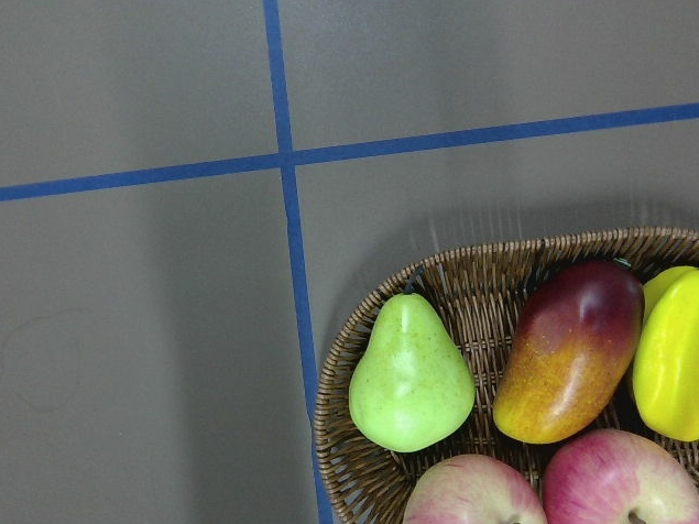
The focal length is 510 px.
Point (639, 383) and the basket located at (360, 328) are 17 centimeters apart.
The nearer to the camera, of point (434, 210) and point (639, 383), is point (639, 383).
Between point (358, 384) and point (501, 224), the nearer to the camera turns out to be point (358, 384).
